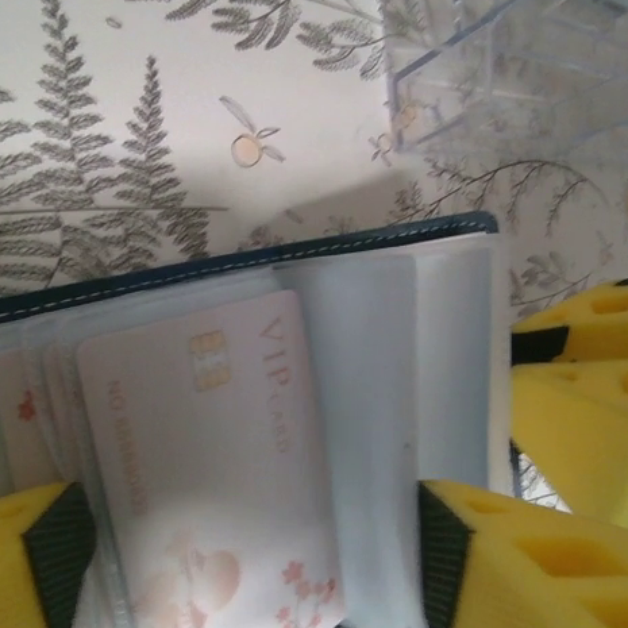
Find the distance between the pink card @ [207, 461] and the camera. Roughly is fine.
10 centimeters.
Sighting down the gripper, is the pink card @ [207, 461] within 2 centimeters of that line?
Yes.
